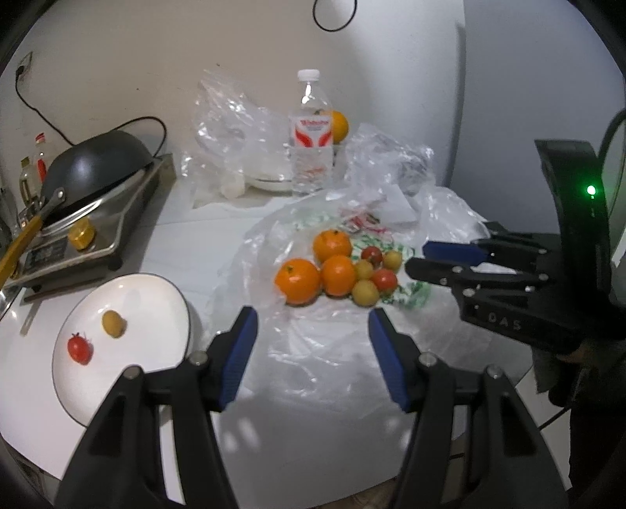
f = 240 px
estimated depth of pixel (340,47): 48.7 centimeters.
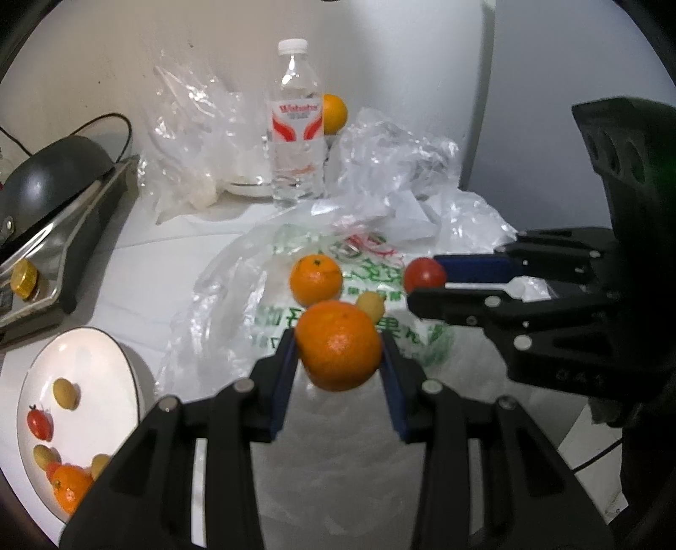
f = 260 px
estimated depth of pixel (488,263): 13.2 centimeters.
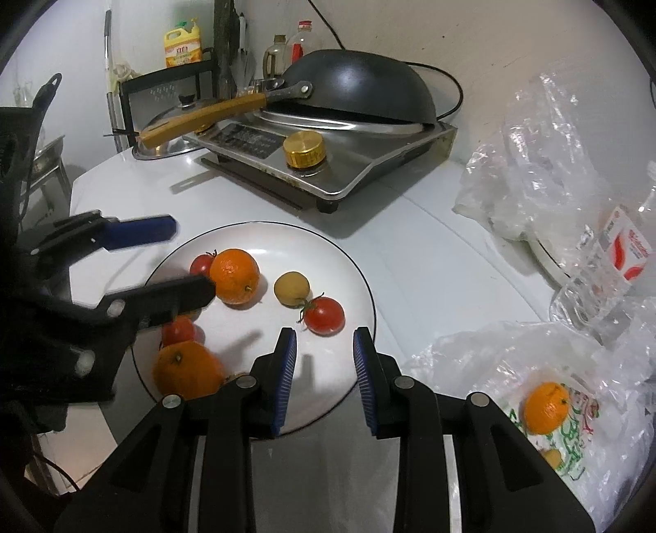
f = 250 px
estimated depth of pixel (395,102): 30.0 centimeters.
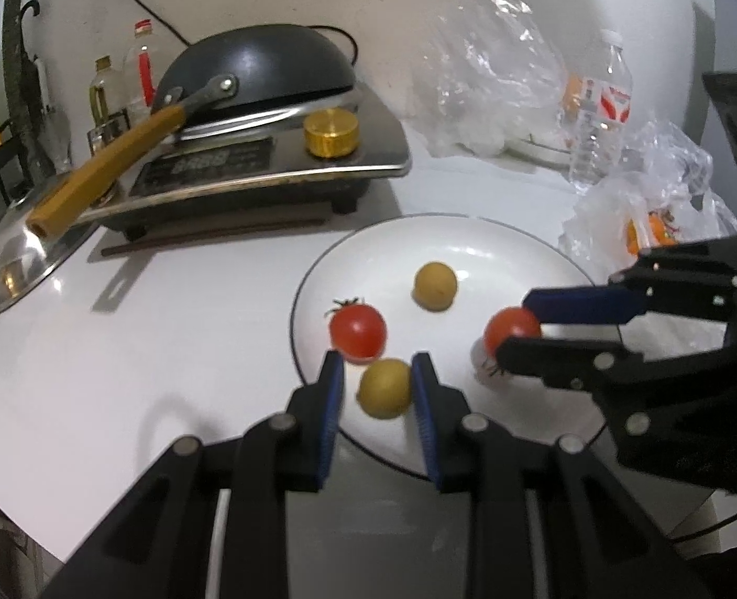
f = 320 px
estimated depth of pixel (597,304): 11.4 centimeters.
